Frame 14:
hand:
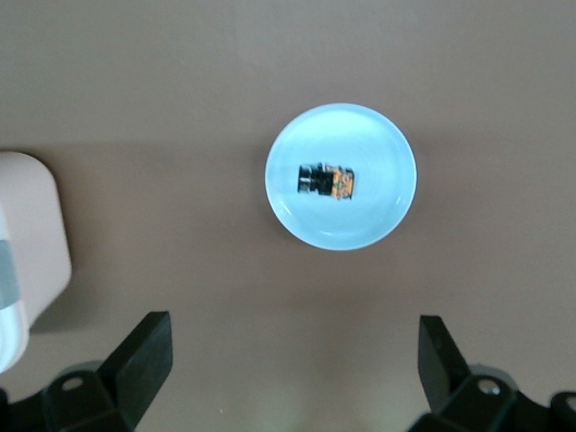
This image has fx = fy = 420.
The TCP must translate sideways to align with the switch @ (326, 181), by 0.6 inches to the right.
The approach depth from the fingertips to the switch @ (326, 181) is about 13.4 inches.
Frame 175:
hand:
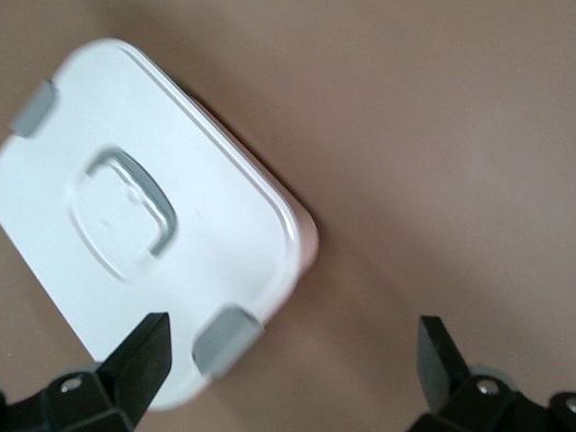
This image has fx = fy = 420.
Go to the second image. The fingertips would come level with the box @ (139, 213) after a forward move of 8.7 inches.
